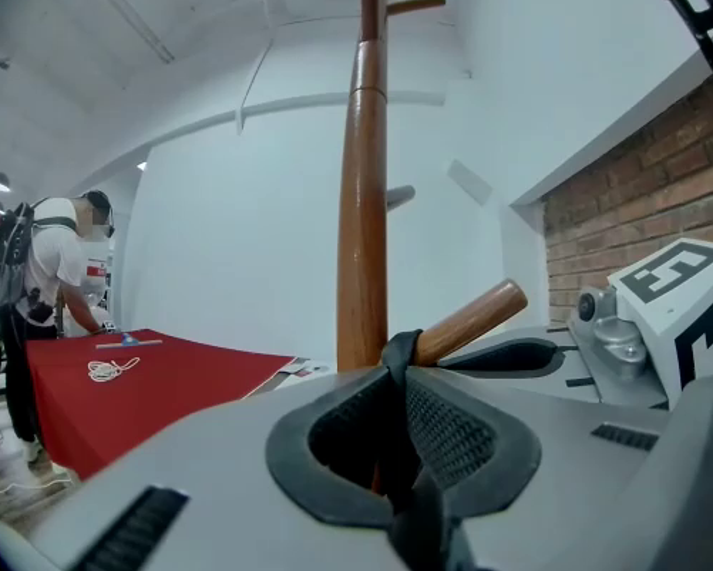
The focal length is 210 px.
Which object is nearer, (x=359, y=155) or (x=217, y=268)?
(x=359, y=155)

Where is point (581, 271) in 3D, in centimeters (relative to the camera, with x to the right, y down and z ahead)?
(69.2, -2.9, 44.9)

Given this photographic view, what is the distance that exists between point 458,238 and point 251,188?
3.254 ft

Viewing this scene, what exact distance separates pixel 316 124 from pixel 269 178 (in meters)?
0.353

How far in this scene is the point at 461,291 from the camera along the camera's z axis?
2.624 feet

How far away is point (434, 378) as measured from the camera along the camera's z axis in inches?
3.57

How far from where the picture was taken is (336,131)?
0.886 m

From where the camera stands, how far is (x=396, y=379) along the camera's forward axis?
0.347ft

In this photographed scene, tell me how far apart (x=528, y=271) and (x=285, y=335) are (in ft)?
3.346

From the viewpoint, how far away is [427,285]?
0.825m

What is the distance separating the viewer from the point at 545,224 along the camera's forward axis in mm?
602

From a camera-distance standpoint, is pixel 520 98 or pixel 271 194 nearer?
pixel 520 98

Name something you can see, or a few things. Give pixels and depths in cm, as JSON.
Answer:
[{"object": "low peg", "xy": [468, 322], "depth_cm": 10.2}, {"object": "dark bag strap", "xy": [400, 362], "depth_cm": 10.9}]

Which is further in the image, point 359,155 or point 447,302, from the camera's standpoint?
point 447,302

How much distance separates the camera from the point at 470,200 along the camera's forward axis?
2.585 feet

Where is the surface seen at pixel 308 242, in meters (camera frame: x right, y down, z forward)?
(-0.208, -0.179, 0.908)

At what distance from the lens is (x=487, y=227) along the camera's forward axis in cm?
74.2

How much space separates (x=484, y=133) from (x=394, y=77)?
580 mm
